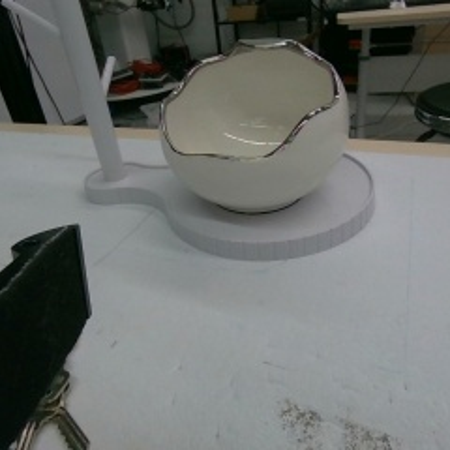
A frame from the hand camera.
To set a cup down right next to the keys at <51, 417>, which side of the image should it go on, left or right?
left
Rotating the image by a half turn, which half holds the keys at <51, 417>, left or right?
right
